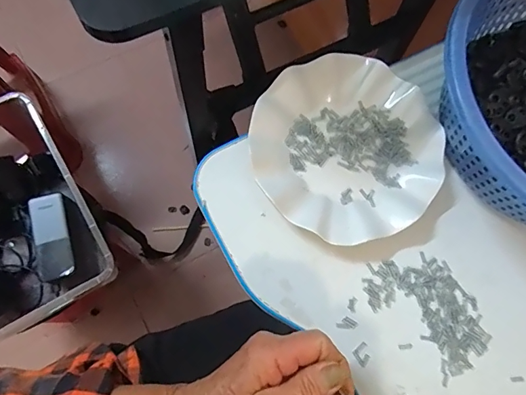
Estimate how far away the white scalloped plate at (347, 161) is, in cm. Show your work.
Opposite edges: (248, 143), (445, 143)
True size ≈ 19.1 cm
Apparent size = 445 - 248 = 197 px
Focal length ≈ 430 px
Depth = focal length · true size / apparent size = 430 · 19.1 / 197 = 41.7 cm
